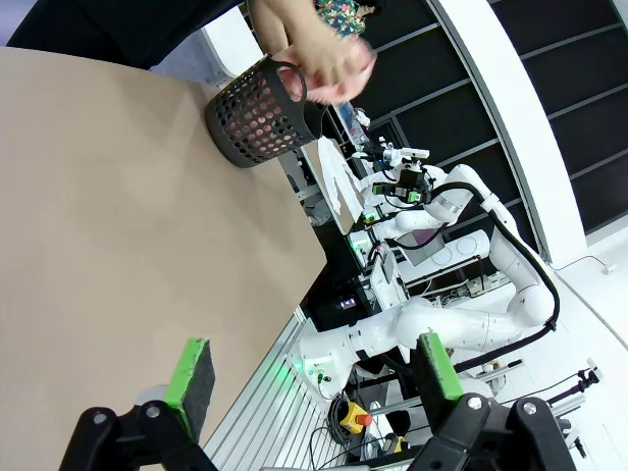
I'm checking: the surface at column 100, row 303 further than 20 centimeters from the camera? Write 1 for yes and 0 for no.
1
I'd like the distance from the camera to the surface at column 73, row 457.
7.2 centimeters
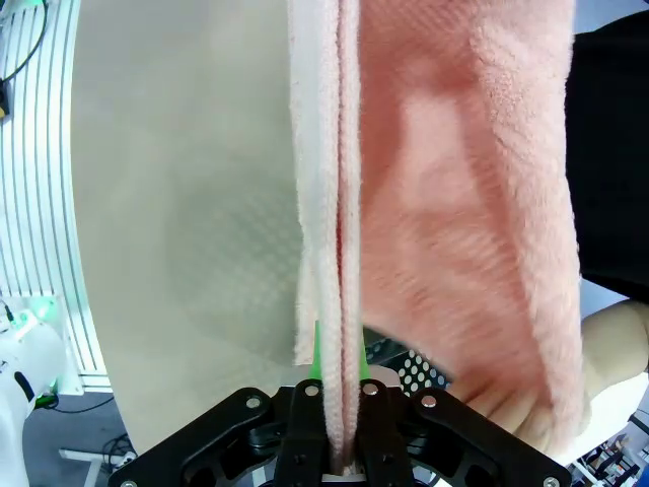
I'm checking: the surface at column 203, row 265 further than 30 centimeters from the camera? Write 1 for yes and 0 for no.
1
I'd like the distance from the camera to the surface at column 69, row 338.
62.8 centimeters
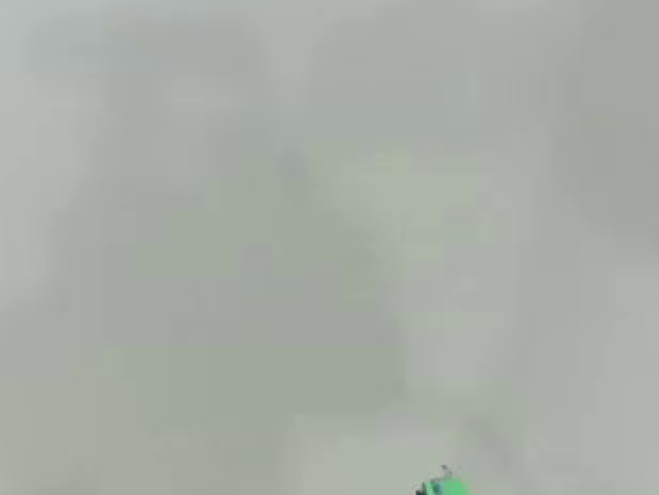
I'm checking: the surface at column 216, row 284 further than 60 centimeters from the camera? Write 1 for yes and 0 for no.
0
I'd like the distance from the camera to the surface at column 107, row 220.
25.8 centimeters
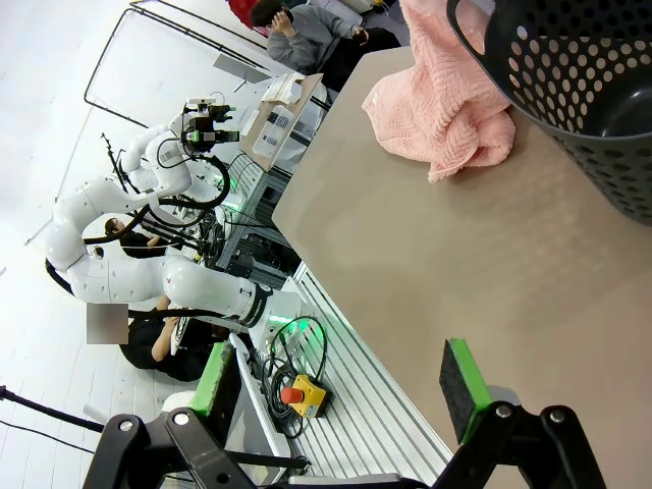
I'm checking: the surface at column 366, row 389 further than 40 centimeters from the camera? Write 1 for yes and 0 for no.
1
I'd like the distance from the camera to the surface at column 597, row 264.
31.9 centimeters
